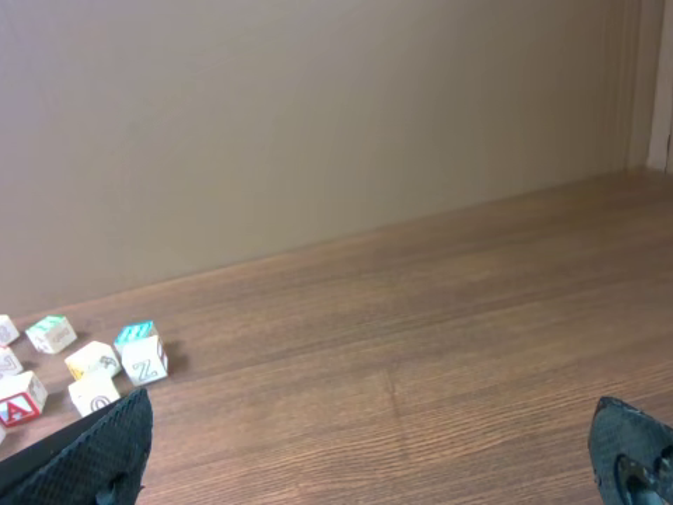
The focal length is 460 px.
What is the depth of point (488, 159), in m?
0.652
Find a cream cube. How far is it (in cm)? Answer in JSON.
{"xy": [93, 358], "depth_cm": 41.9}
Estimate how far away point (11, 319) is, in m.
0.584
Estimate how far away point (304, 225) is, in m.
0.629
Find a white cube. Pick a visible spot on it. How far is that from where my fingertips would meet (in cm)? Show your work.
Where the fingertips would meet: pixel (370, 418), depth ~ 9.5 cm
White cube: pixel (49, 334), depth ~ 48.9 cm
Ahead = object depth - fingertip depth = 48.9 - 9.5 = 39.4 cm
Right of the fingertips ~ -34.9 cm
Down from the fingertips ~ 5.6 cm
Distance = sqrt(ahead**2 + right**2 + down**2) = sqrt(39.4**2 + (-34.9)**2 + 5.6**2) = 52.9 cm
